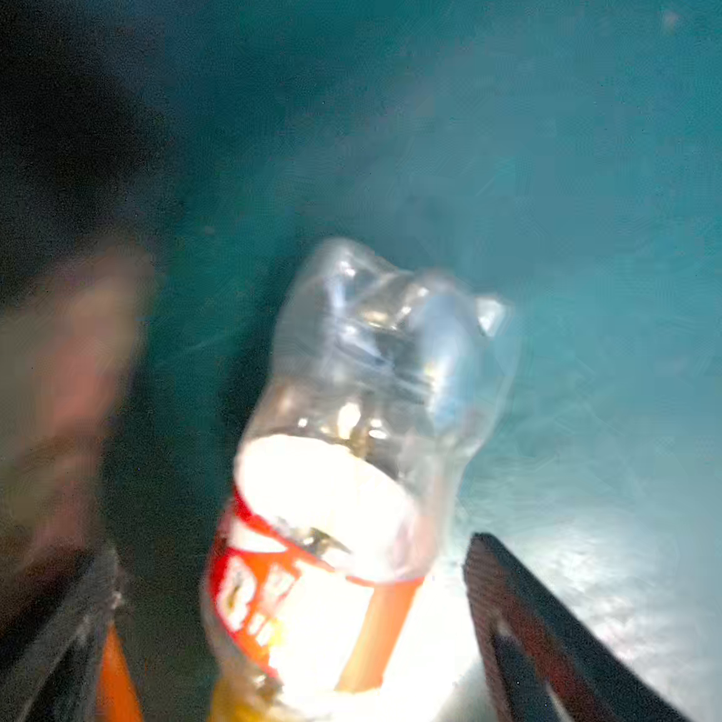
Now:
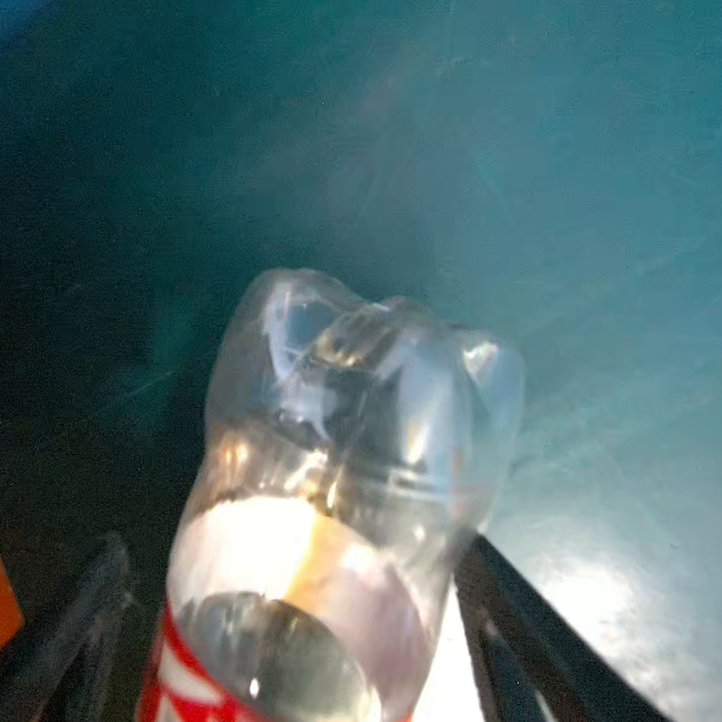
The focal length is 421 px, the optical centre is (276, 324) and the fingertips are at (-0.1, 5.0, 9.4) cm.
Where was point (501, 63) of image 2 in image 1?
[517, 88]
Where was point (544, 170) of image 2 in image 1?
[548, 176]
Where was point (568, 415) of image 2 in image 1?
[560, 378]
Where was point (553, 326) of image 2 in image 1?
[550, 303]
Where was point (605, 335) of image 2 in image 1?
[593, 312]
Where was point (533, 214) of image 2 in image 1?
[537, 210]
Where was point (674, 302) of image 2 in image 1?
[650, 287]
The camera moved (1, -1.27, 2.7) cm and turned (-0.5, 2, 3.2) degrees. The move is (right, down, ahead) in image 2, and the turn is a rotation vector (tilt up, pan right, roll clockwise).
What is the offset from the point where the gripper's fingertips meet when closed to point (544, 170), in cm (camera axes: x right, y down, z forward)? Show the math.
Match in image 1: (548, 176)
Lens distortion: small
Without the rotation = (548, 176) rotated by (0.5, -2, -3.2) degrees = (520, 161)
Disparity in x = 520 - 544 = -24 px
Pixels from centre = 520 - 276 = 244 px
Depth = (focal length × move right - pixels from centre × move ahead) / disparity = (421 × 1 - 244 × 2.7) / (-24) = (421 - 658.8) / (-24) = -237.8 / (-24) = 9.9 cm
Right of the camera ≈ 6.3 cm
Down from the camera ≈ -3.4 cm
From the fingertips = (right, down, depth) - fingertips = (6.3, -3.4, 9.9) - (-0.1, 5.0, 9.4) = (6.4, -8.4, 0.5) cm
Between the fingers? no
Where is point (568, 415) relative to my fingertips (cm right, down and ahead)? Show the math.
Match in image 1: (560, 378)
Lens distortion: small
Without the rotation = (560, 378) rotated by (0.5, -2, -3.2) degrees = (541, 358)
Disparity in y = 358 - 415 = -57 px
Pixels from centre = 358 - 324 = 34 px
Depth = (focal length × move down - pixels from centre × move ahead) / disparity = (421 × (-1.27) - 34 × 2.7) / (-57) = (-534.67 - 91.8) / (-57) = -626.47 / (-57) = 11.0 cm
Right of the camera = (x - centre x) × depth / focal length = (568 - 276) × 11.0 / 421 = 7.6 cm
Down from the camera = (y - centre y) × depth / focal length = (415 - 324) × 11.0 / 421 = 2.4 cm
From the fingertips = (right, down, depth) - fingertips = (7.6, 2.4, 11.0) - (-0.1, 5.0, 9.4) = (7.7, -2.6, 1.6) cm
Between the fingers? no
